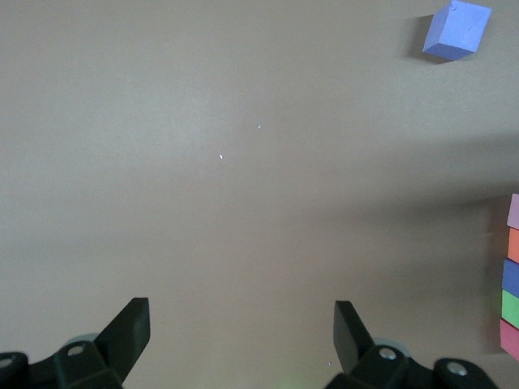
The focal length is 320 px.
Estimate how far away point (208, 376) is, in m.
0.674
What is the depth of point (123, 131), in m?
0.582
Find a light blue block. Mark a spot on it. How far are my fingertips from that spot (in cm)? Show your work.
Where the fingertips would meet: pixel (242, 316), depth ≈ 16.4 cm
Light blue block: pixel (456, 28), depth ≈ 46.8 cm
Ahead = object depth - fingertip depth = 46.8 - 16.4 = 30.4 cm
Right of the fingertips ≈ 30.3 cm
Down from the fingertips ≈ -31.7 cm
Distance = √(ahead² + right² + down²) = √(30.4² + 30.3² + (-31.7)²) = 53.4 cm
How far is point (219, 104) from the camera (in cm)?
56.5
